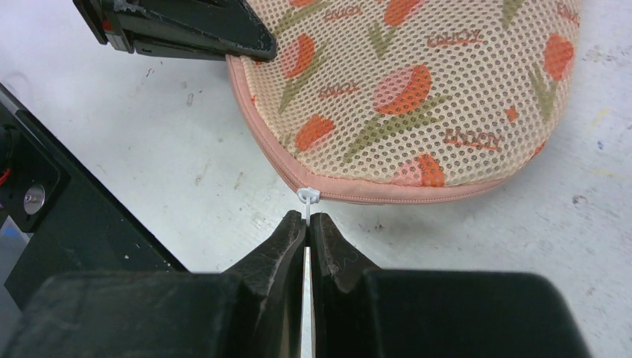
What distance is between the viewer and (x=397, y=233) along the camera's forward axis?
19.5 centimetres

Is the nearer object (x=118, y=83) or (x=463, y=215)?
(x=463, y=215)

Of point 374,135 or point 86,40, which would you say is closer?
point 374,135

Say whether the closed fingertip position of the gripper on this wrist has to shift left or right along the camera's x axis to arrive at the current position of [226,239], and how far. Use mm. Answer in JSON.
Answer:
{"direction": "left", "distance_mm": 60}

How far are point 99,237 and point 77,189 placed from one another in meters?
0.059

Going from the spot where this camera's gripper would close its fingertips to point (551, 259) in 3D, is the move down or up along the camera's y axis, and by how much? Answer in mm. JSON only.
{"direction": "down", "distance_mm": 23}

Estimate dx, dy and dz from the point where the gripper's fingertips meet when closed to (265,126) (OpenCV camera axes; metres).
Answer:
(-0.020, -0.043, 0.005)

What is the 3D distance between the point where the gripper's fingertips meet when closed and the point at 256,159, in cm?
10.3

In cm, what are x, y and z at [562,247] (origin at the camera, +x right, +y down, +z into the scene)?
(12.8, 3.6, 16.5)

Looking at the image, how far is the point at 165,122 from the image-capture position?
0.279m

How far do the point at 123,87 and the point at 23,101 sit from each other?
0.520ft

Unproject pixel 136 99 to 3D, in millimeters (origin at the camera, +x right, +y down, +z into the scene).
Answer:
(-165, -73, 298)

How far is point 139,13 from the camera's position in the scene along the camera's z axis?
155 mm

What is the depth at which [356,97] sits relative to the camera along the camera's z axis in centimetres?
14.9

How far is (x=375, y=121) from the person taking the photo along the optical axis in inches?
5.50

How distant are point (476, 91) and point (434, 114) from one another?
0.067ft

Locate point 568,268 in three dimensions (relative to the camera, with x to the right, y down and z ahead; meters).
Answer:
(0.129, 0.045, 0.162)

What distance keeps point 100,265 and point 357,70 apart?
0.266 metres

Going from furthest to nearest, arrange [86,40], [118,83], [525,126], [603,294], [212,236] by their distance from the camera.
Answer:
[86,40]
[118,83]
[212,236]
[603,294]
[525,126]

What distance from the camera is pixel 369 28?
0.163 meters

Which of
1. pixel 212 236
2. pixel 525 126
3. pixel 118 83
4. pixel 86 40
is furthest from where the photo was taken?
pixel 86 40

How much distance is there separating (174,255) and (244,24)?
0.578 ft

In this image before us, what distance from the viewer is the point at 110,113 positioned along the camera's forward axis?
1.008ft

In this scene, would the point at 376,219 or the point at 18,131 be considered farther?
the point at 18,131

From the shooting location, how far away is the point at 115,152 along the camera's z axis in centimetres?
29.5

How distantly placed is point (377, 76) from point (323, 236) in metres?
0.082

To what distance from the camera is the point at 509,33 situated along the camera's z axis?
13.9 centimetres
